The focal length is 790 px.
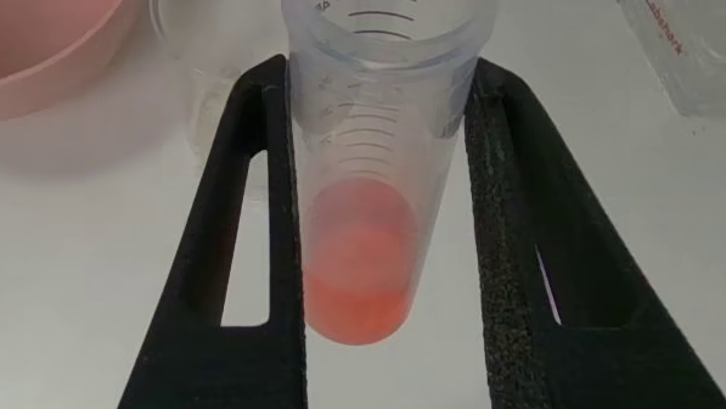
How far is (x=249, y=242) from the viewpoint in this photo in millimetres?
366

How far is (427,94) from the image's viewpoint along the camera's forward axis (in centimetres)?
11.2

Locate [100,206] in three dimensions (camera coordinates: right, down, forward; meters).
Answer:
(-0.124, 0.001, 0.365)

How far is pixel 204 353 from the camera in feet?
0.257

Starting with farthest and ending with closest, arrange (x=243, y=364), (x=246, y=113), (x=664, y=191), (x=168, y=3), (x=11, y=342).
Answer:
(x=664, y=191) → (x=11, y=342) → (x=168, y=3) → (x=246, y=113) → (x=243, y=364)

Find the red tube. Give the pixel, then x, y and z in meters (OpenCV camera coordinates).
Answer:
[367,167], at (0.001, -0.006, 0.125)

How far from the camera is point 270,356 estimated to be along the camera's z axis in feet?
0.256

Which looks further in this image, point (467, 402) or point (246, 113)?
point (467, 402)

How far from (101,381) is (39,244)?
0.231 feet

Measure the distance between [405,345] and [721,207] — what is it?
0.168 meters

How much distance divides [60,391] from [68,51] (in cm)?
14.3

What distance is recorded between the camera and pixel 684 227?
0.383m

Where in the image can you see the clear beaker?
(215,1)

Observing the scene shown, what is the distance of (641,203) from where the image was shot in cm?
38.7

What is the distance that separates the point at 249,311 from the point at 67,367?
0.266ft

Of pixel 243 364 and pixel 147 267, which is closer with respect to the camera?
pixel 243 364

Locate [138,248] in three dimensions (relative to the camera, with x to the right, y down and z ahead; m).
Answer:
(-0.104, 0.020, 0.359)

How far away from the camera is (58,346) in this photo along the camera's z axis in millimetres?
340

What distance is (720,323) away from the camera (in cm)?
36.7
